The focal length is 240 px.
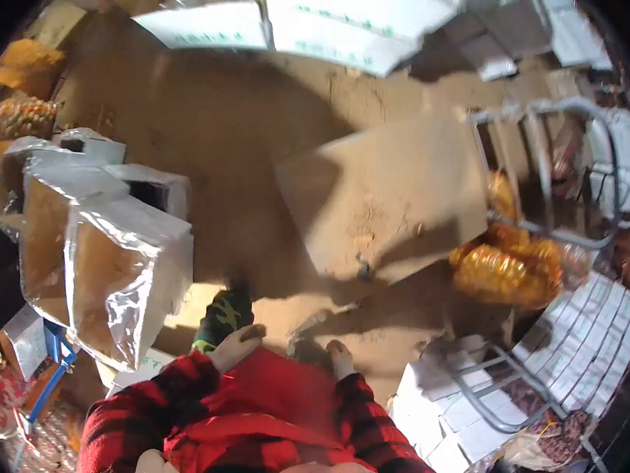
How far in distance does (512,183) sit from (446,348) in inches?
35.86

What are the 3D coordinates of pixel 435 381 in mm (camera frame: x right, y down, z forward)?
(562, 653, 863)

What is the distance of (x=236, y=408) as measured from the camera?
377 millimetres

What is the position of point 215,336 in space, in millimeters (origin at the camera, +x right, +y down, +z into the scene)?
(-273, 269, 581)

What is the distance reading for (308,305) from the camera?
113.3cm

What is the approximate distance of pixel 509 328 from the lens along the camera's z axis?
1402 millimetres

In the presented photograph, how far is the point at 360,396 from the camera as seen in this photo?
459 millimetres

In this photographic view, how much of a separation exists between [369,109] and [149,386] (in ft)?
3.804

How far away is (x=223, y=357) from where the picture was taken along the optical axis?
40.5 centimetres

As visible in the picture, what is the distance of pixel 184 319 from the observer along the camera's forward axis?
1106mm

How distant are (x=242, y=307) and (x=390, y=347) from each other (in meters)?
0.886

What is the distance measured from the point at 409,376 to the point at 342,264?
2.386 ft

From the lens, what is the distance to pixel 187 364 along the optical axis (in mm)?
349

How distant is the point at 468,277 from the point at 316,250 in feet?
2.486

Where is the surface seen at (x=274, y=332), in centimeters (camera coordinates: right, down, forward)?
(-19.6, 45.7, 108.0)

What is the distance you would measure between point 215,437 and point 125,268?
67.7cm

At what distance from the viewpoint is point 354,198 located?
32.10 inches

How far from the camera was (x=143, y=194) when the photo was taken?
58.7 centimetres
